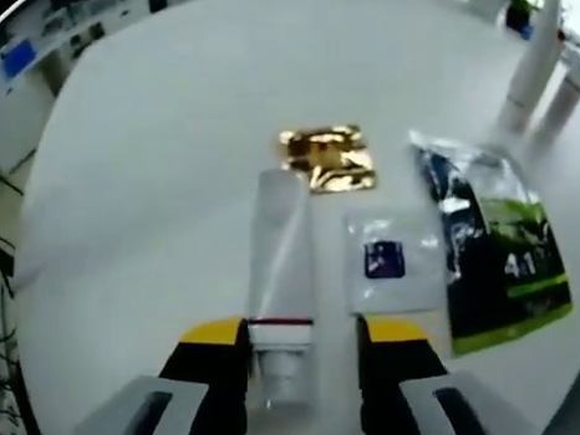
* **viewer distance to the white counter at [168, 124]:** 21.8cm
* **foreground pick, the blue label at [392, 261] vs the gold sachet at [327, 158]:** The blue label
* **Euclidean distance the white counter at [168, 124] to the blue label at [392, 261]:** 21.9cm
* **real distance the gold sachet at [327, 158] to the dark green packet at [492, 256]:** 13.2cm
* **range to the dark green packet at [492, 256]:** 12.9cm
